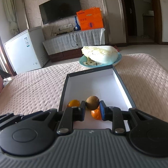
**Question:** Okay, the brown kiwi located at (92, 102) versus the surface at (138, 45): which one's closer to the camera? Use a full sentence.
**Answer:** In this photo, of the brown kiwi located at (92, 102) and the surface at (138, 45), the one closer to the camera is the brown kiwi located at (92, 102).

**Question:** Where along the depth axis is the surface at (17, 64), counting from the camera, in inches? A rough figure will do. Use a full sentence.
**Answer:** The surface at (17, 64) lies at roughly 71 inches from the camera.

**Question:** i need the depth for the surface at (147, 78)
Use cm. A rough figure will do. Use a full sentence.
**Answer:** From the viewpoint of this photo, the surface at (147, 78) is 29 centimetres away.

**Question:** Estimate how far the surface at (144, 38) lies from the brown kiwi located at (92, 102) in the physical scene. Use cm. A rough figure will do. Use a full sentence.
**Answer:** The distance from the brown kiwi located at (92, 102) to the surface at (144, 38) is 303 centimetres.

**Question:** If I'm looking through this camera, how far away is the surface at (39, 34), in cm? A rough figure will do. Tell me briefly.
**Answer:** The depth of the surface at (39, 34) is 170 centimetres.

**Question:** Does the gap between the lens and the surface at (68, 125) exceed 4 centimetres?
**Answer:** Yes.

